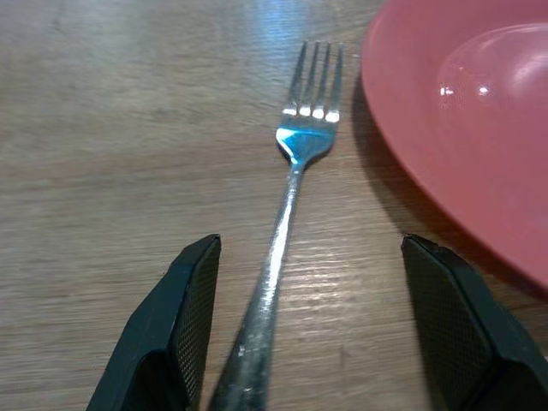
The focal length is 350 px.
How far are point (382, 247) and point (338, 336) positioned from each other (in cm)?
3.2

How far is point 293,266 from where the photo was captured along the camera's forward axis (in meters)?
0.105

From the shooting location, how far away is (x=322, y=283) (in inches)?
4.04

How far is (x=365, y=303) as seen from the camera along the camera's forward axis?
10.0 centimetres

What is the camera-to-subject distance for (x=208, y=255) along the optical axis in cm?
10.0

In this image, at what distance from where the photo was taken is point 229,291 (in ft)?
0.334

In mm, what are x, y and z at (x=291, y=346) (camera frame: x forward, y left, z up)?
(93, -4, -39)

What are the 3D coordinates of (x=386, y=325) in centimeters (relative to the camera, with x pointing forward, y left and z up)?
(9.7, -3.2, -3.5)

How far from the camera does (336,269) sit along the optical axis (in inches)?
4.14

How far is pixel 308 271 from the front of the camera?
10.4cm

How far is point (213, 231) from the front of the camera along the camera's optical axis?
0.112 metres

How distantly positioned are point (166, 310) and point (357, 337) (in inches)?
2.08

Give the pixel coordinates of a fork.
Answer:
(287,197)
